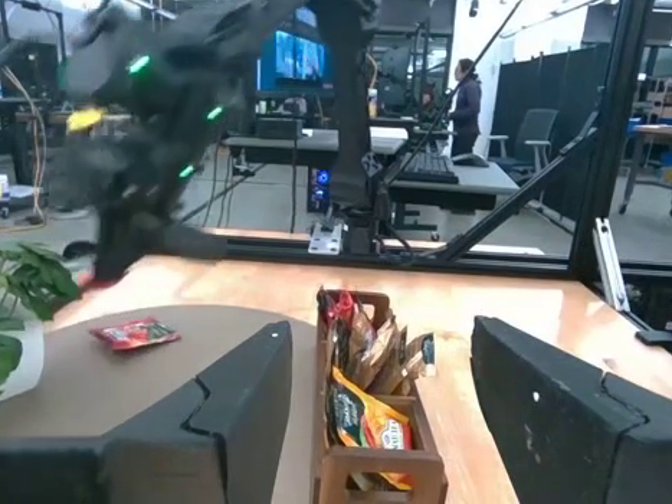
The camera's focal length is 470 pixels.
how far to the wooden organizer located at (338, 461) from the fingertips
The gap is 18.4 centimeters.
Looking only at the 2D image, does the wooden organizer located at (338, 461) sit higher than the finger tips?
No.
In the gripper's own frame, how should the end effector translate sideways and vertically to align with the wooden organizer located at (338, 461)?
Move the gripper 0.8 centimeters to the left and 14.7 centimeters down.
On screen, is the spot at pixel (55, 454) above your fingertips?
No.
